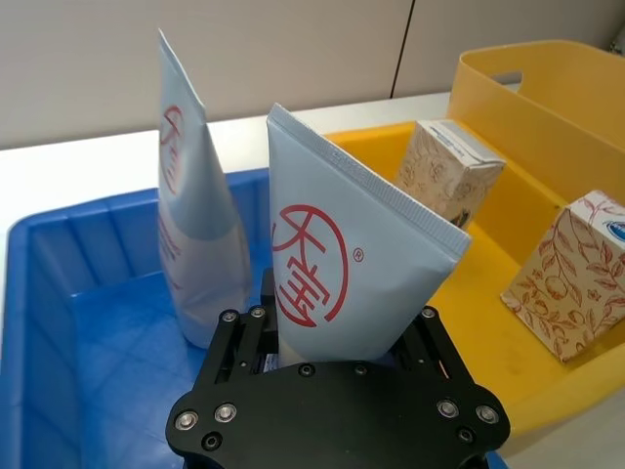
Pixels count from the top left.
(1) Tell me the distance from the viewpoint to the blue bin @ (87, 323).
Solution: approximately 25.2 centimetres
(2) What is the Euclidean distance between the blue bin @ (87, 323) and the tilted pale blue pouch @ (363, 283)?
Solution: approximately 22.1 centimetres
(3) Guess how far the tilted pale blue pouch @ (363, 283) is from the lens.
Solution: approximately 10.9 centimetres
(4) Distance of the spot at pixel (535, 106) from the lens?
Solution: approximately 29.5 centimetres
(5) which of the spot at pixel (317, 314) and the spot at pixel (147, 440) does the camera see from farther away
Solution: the spot at pixel (147, 440)
